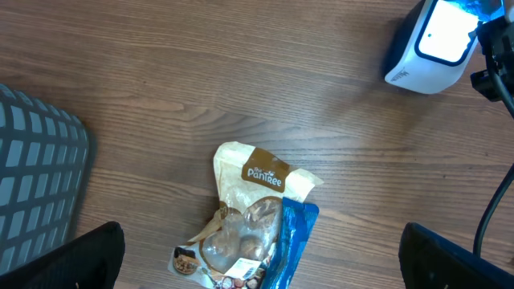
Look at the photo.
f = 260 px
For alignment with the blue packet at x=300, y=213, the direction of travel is right.
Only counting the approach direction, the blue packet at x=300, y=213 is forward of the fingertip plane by 226 mm.
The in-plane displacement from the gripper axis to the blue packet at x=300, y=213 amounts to 61 mm to the right and 182 mm down.
